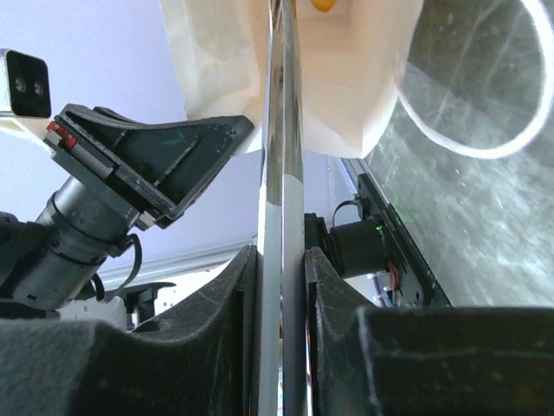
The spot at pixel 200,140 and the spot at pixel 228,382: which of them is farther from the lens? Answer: the spot at pixel 200,140
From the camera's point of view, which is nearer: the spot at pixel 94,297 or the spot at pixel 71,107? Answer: the spot at pixel 71,107
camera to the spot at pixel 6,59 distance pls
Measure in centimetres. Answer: 24.9 cm
